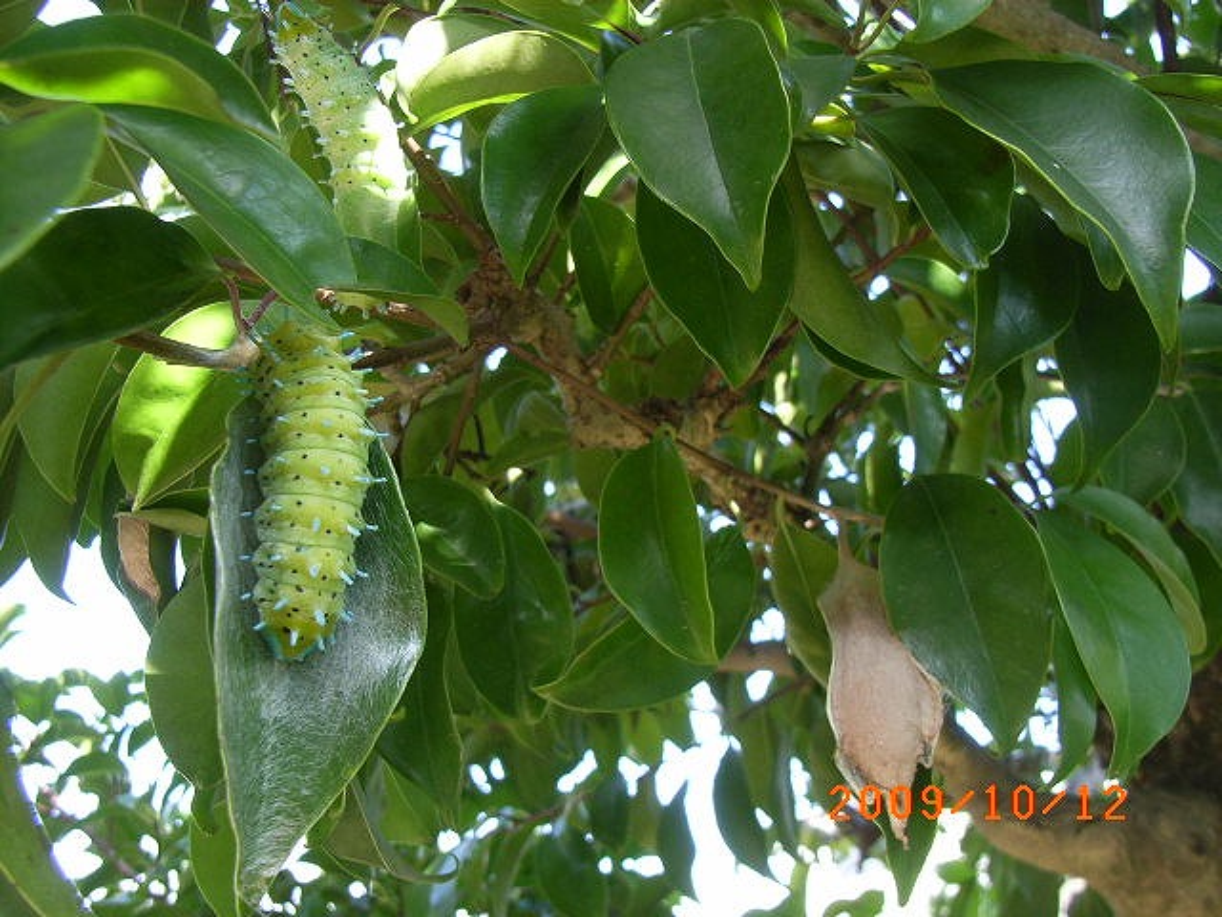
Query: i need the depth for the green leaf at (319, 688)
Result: 32.0 cm.
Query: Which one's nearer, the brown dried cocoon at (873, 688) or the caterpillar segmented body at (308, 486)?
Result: The caterpillar segmented body, I think.
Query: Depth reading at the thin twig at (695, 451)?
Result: 48.0 cm.
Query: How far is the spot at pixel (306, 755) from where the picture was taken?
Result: Close to 30.8 cm.
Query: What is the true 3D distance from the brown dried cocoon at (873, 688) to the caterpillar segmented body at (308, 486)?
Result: It comes to 13.3 cm.
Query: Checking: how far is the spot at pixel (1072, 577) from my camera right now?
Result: About 41.8 cm from the camera.
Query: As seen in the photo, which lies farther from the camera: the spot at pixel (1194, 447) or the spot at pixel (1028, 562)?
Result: The spot at pixel (1194, 447), I'd say.
